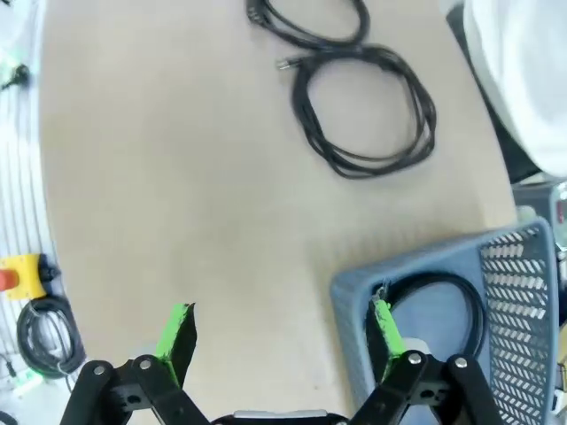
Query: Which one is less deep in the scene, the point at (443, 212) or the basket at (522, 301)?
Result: That would be the basket at (522, 301).
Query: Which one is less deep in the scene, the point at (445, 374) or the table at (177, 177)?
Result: That would be the point at (445, 374).
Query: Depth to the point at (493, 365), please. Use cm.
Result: Estimated at 34.0 centimeters.
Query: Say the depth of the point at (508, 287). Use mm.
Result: Approximately 305 millimeters.
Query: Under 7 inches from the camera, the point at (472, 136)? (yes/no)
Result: No
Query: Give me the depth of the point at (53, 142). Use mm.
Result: Estimated at 326 millimeters.
